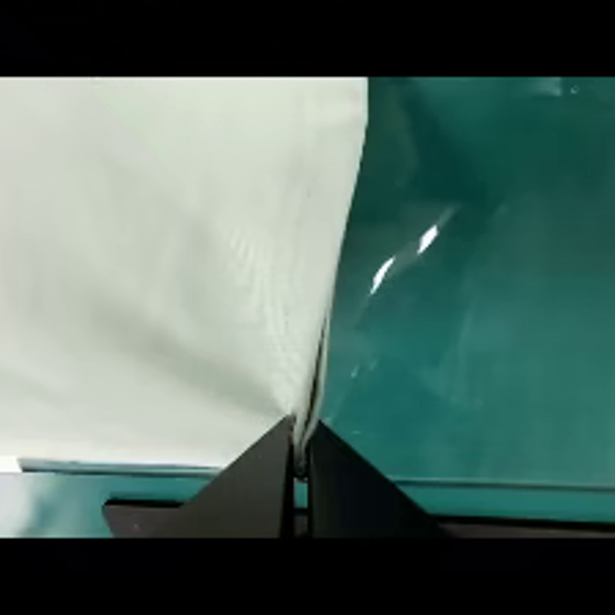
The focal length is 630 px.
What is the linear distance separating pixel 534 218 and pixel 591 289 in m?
0.034

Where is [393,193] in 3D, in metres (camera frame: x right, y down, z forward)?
(0.044, -0.051, 0.217)

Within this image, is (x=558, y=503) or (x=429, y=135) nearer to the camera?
(x=429, y=135)

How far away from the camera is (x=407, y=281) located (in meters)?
0.235

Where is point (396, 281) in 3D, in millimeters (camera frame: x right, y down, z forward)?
(49, -23, 236)

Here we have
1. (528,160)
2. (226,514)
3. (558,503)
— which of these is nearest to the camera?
(226,514)

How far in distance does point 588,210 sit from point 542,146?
0.027 metres

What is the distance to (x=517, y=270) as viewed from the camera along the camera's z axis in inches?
8.76

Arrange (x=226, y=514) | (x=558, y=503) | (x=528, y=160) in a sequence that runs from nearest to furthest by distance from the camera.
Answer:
(x=226, y=514) < (x=528, y=160) < (x=558, y=503)

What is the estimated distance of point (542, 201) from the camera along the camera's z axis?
207mm

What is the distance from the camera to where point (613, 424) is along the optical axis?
0.818ft

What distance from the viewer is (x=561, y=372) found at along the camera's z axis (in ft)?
0.791

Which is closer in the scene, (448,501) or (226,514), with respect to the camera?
(226,514)

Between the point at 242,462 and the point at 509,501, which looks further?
the point at 509,501

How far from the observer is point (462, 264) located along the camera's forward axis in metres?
0.226

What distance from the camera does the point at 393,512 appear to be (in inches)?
4.49

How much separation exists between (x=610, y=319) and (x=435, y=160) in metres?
0.086

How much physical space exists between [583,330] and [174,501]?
0.692ft

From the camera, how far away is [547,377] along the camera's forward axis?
244 millimetres

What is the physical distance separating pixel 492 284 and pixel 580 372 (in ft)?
0.167

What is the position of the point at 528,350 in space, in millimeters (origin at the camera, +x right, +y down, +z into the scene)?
(99, 3, 239)

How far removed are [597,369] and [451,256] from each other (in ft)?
0.236

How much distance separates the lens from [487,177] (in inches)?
8.14
